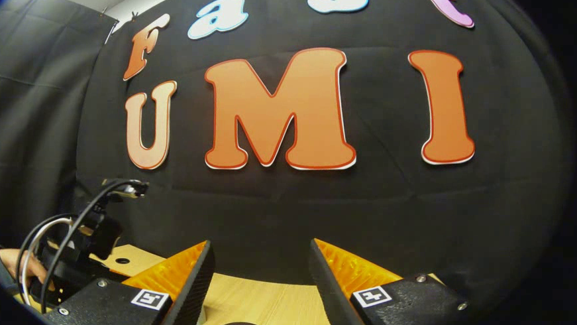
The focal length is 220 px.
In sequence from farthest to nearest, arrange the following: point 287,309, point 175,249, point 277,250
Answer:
point 175,249, point 277,250, point 287,309

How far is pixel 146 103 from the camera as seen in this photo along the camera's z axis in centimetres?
57.8

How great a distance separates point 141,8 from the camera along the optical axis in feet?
2.167

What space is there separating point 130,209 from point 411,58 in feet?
3.368

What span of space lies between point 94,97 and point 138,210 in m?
0.619

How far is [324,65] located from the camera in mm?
428

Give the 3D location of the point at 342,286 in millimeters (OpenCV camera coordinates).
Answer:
(29, 70, 87)

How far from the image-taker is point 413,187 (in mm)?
400

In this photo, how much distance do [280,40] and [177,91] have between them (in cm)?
34.3

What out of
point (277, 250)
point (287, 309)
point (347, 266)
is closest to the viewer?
point (347, 266)

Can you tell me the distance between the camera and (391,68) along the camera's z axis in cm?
39.2

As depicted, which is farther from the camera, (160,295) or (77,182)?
(77,182)

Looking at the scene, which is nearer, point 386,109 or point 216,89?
point 386,109

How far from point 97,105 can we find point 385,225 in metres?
1.142

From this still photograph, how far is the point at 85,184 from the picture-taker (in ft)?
1.925

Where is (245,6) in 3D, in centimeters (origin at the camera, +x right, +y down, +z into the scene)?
(-11.3, -55.1, 48.8)

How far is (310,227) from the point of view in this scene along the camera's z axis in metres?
0.462

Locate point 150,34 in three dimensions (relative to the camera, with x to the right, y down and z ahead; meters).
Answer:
(-0.556, -0.609, 0.595)

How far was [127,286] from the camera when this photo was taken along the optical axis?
0.192 feet

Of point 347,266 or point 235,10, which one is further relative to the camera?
point 235,10

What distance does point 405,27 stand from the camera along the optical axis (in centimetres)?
37.0

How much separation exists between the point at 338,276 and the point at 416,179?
387 millimetres

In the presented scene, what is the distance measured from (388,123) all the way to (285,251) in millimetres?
403
